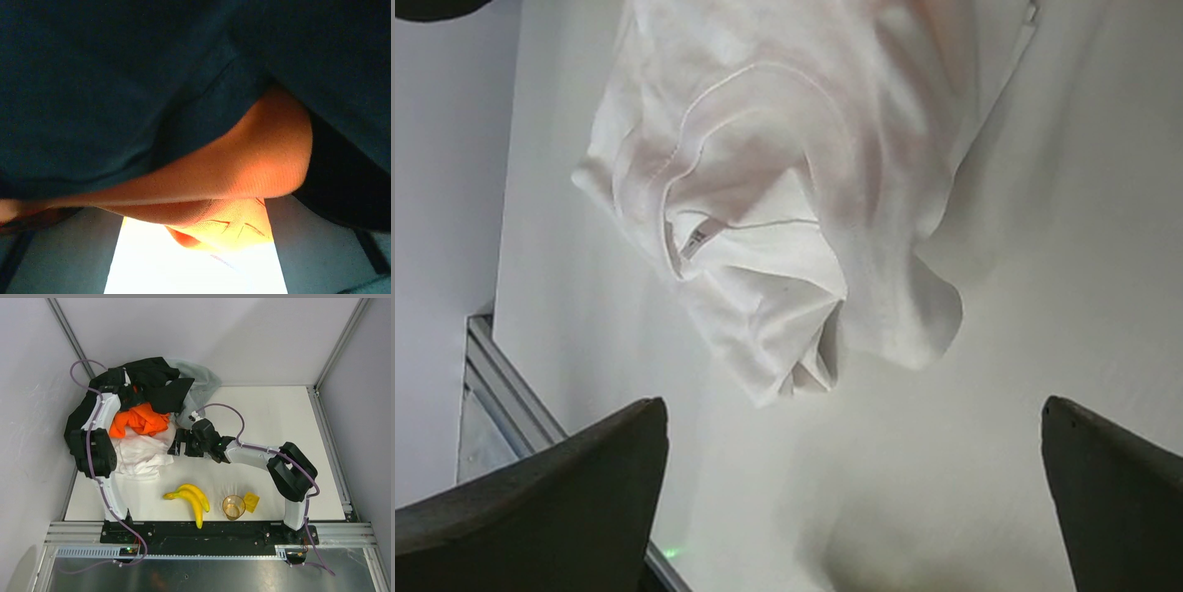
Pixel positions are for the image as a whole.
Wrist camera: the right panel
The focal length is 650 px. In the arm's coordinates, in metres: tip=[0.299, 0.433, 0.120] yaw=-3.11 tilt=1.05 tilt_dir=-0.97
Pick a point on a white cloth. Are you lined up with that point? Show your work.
White cloth: at (891, 295)
Going straight down, the gripper lands at: (1052, 373)
Error right in the picture ≈ -0.027 m
Error up in the picture ≈ 0.027 m
Picture right, in the arm's axes = (cos(yaw), sin(yaw)) = (cos(-3.11), sin(-3.11)) = (-1.000, -0.032)
Picture up, in the arm's axes = (-sin(yaw), cos(yaw)) = (0.032, -1.000)
Move = error right × picture right + error up × picture up = -0.027 × (-1.000, -0.032) + 0.027 × (0.032, -1.000) = (0.028, -0.026) m
Target = tip + move = (0.299, 0.433) + (0.028, -0.026) = (0.327, 0.407) m
Distance to move = √(0.028² + (-0.026)²) = 0.038 m
Lined up (within 0.02 m)? 0.038 ≥ 0.02, so no
